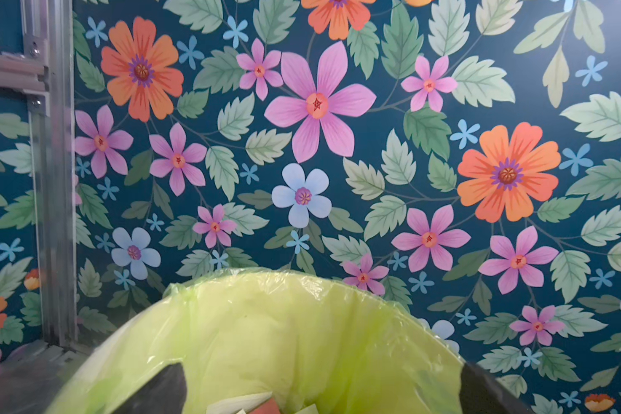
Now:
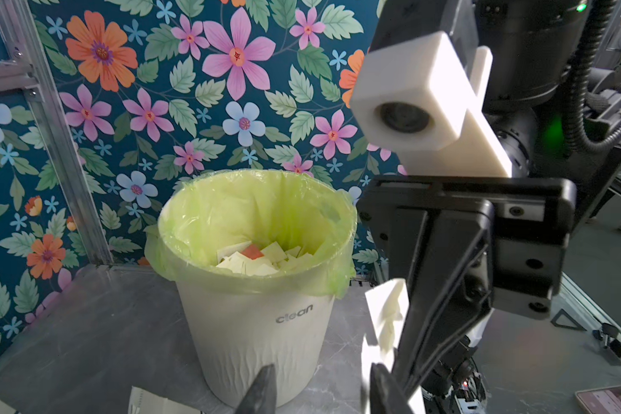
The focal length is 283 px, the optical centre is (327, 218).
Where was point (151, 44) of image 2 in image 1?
[207, 69]
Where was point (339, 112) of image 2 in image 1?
[448, 208]
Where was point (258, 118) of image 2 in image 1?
[325, 193]
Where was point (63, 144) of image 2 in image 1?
[56, 174]
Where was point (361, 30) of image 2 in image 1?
[512, 98]
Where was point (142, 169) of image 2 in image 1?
[149, 227]
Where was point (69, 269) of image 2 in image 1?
[2, 346]
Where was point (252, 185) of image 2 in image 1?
[298, 301]
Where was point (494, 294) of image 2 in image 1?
moved
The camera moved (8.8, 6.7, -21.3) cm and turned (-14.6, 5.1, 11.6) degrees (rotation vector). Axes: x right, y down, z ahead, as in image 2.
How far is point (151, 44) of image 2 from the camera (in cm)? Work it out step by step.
Same point in image 1: (207, 69)
Lens distortion: small, but non-square pixels can throw off triangulation
Depth ≈ 51.9 cm
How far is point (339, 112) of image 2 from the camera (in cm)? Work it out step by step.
Same point in image 1: (448, 208)
Lens distortion: small
Without the rotation = (448, 208) rotated by (14.6, -5.1, -11.6) degrees = (413, 113)
Disparity in x = 413 − 339 = 74 px
Pixels from centre = 413 − 327 = 86 px
Depth = (focal length × move right − pixels from centre × move ahead) / disparity = (283 × 8.8 − 86 × (-21.3)) / 74 = (2490.4 − (-1831.8)) / 74 = 4322.2 / 74 = 58.4 cm
